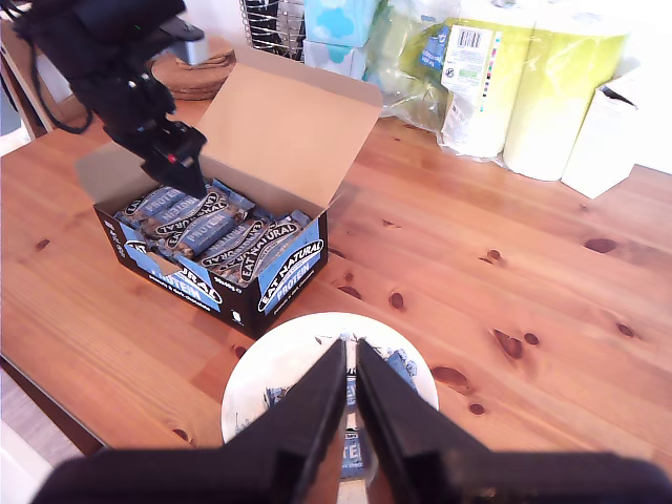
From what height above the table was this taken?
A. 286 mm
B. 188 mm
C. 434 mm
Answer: C.
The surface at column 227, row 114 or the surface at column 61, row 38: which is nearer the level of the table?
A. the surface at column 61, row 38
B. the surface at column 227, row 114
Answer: B.
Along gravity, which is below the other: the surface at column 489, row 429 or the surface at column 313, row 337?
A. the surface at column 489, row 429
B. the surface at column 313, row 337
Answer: A.
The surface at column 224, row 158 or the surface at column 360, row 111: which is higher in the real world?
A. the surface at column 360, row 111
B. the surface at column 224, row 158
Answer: A.
